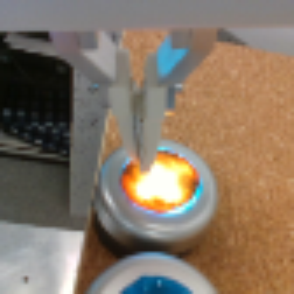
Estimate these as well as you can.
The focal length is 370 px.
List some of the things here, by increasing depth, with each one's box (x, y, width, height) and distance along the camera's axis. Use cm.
round silver metal container: [88, 252, 129, 42]; 16.5 cm
round silver metal container: [94, 140, 123, 112]; 18.7 cm

